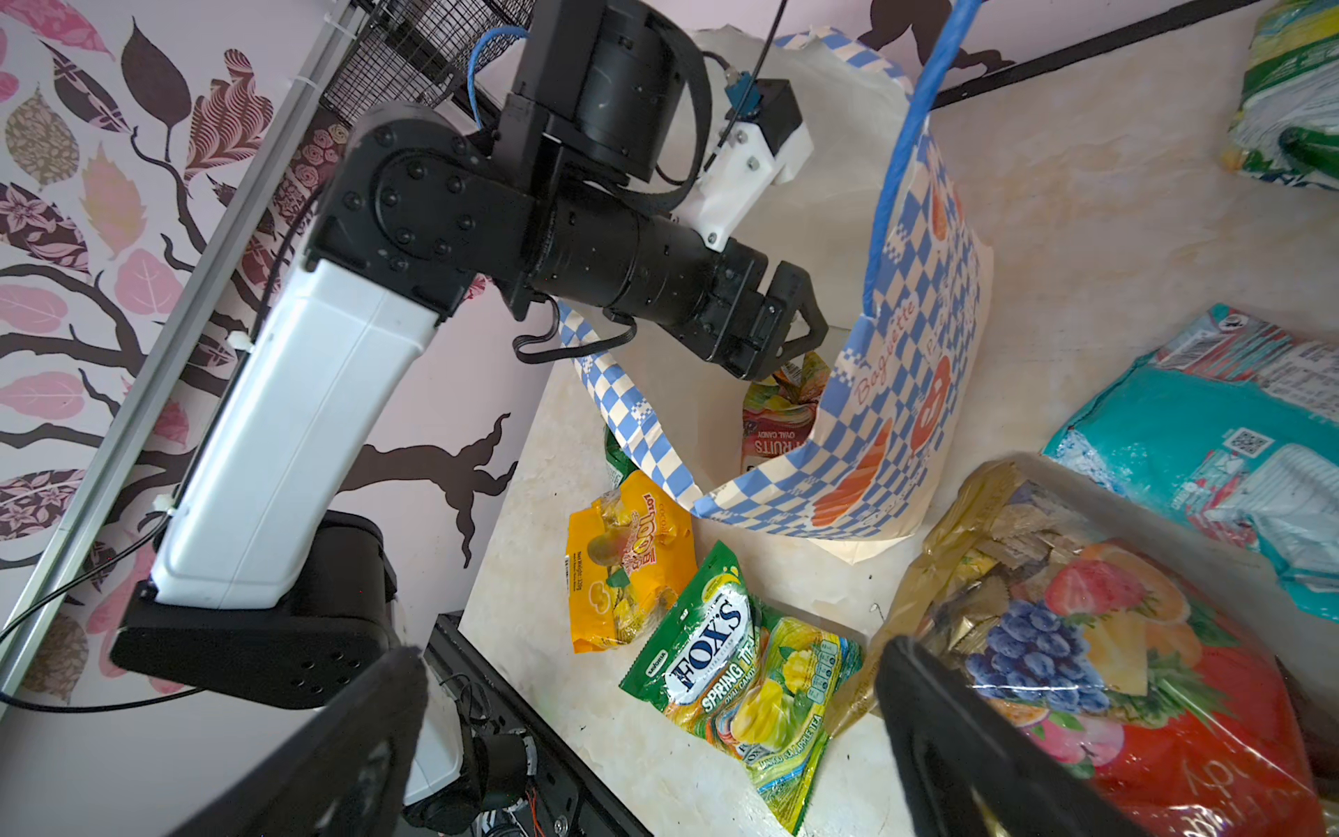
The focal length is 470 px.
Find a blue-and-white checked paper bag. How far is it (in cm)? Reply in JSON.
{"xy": [890, 405], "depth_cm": 21.8}
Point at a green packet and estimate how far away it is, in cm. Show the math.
Position in the image: (741, 672)
Edges: (713, 745), (805, 623)
Size in the image = √((805 - 713)² + (745 - 623)²) = 153 px
Actual size ≈ 11.7 cm
Distance from the camera = focal length · actual size / size in the image = 470 · 11.7 / 153 = 35.9 cm
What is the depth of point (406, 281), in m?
0.204
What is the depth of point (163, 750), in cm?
55.7
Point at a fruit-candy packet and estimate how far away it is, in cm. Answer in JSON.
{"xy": [630, 538], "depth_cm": 48.2}
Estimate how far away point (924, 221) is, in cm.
20.8
